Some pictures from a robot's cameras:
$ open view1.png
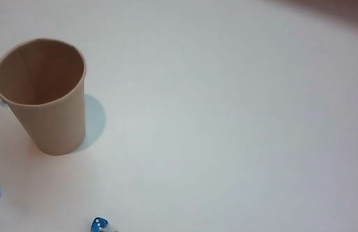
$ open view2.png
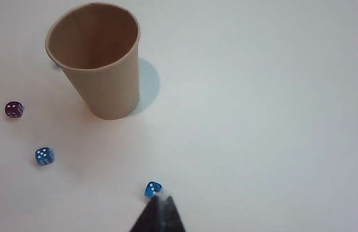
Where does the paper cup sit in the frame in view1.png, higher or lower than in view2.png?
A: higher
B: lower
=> B
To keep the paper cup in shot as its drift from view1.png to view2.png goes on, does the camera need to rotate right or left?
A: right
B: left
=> A
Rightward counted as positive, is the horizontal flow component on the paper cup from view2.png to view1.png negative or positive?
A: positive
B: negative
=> B
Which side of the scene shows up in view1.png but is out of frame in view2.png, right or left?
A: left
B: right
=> B
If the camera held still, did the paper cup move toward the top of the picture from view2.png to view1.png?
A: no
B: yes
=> A
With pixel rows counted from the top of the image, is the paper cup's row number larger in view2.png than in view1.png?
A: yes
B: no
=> B
